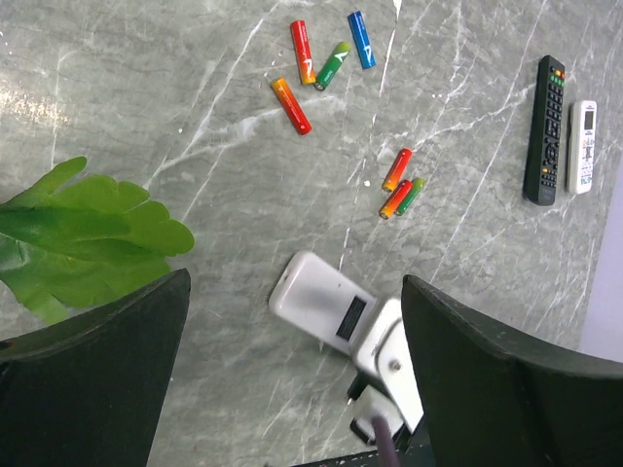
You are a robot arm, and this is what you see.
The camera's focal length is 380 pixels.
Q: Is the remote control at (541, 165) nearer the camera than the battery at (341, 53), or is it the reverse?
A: The battery.
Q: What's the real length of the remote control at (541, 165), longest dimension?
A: Approximately 7.2 inches.
